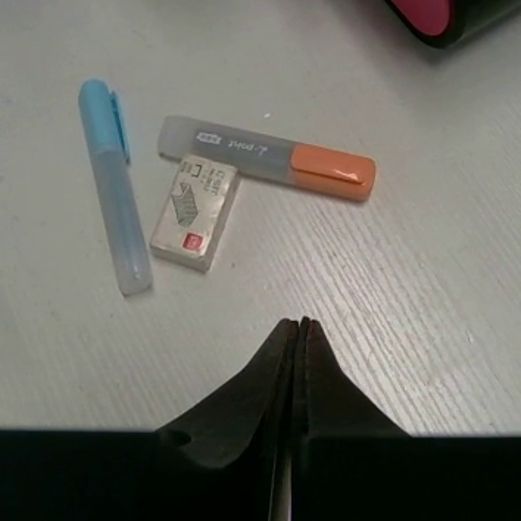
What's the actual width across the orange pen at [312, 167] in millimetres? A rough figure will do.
22 mm
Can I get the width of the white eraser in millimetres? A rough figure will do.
31 mm
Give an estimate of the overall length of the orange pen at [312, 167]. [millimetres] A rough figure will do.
118 mm
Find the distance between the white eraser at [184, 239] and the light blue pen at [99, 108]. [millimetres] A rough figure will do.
88 mm
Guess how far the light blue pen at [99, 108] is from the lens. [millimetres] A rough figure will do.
306 mm
